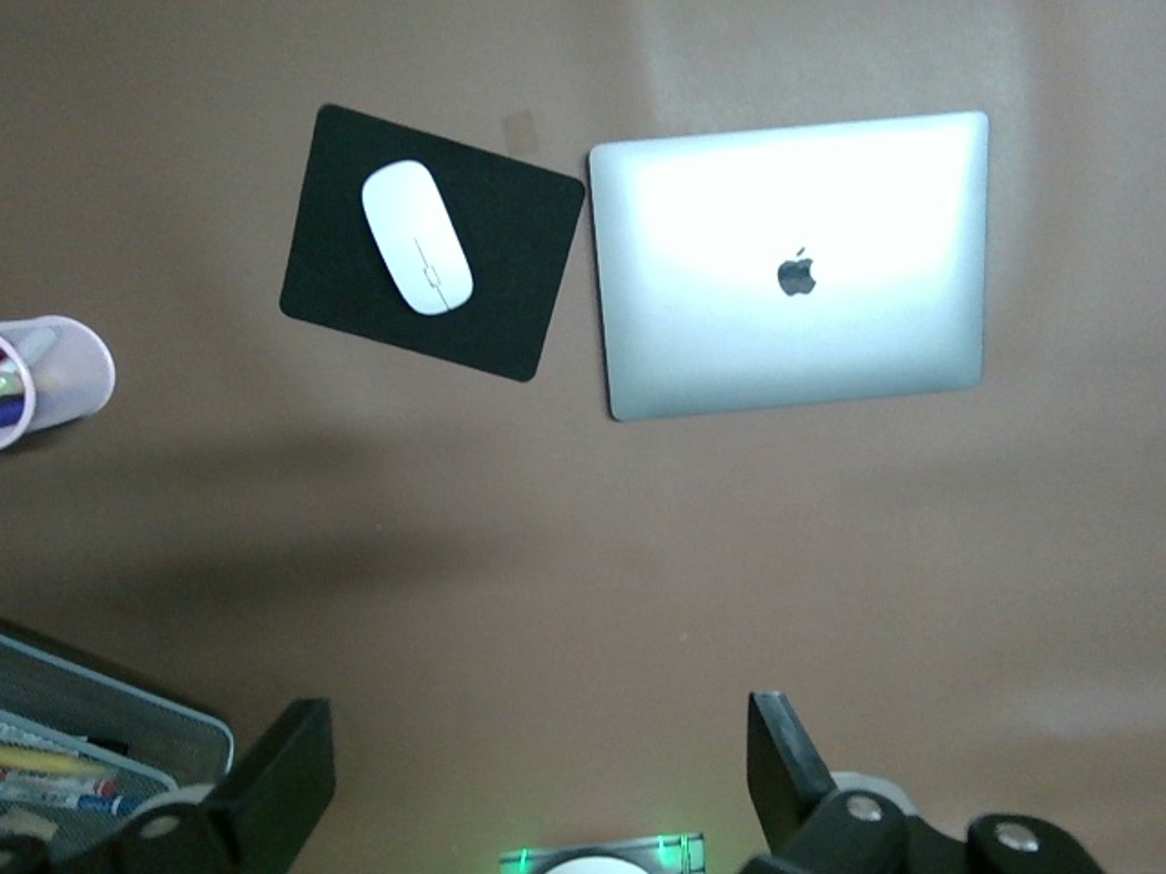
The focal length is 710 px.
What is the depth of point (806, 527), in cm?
60.1
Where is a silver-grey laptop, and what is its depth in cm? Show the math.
Location: (795, 264)
Edges: (601, 283), (984, 250)
Apparent span = sqrt((984 - 601)**2 + (283 - 250)**2) = 384 px
Real span ~ 30.1 cm
Depth = focal length * real span / apparent span = 710 * 30.1 / 384 = 55.7 cm
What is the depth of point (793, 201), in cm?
53.7
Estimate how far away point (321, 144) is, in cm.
52.4
